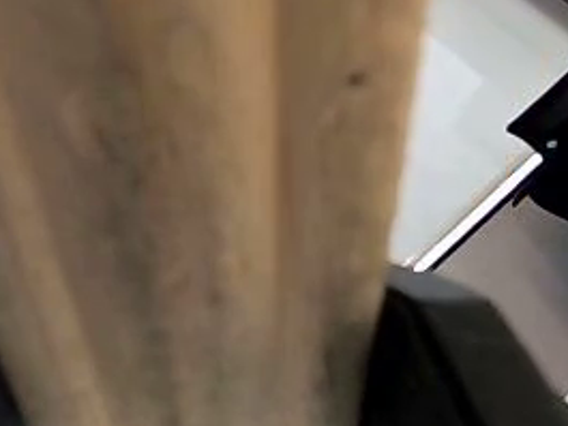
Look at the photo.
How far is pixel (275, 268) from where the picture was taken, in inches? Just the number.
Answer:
2.6
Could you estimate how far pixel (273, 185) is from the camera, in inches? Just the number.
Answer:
2.4
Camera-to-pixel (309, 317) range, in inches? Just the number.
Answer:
2.8
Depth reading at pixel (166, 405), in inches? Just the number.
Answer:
2.8
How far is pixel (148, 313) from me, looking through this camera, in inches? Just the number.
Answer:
2.6
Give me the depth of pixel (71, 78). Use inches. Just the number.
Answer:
2.1
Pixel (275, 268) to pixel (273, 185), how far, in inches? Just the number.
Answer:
0.4
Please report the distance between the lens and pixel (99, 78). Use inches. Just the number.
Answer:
2.1
